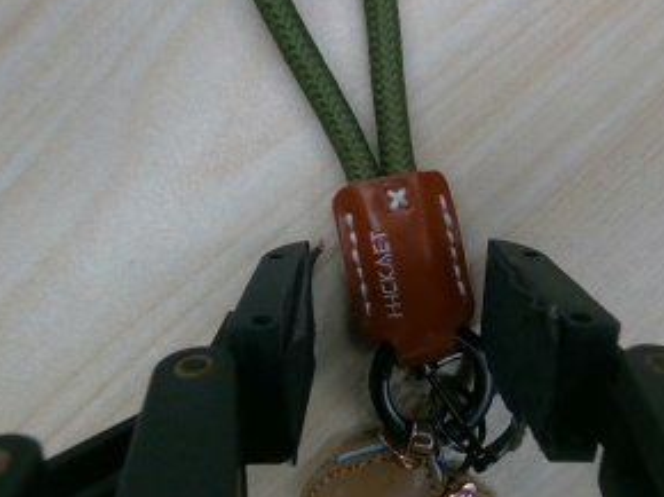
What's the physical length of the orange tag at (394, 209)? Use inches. 1.5 inches.
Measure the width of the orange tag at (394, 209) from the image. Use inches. 0.9 inches.
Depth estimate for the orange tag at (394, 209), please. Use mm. 98 millimeters.
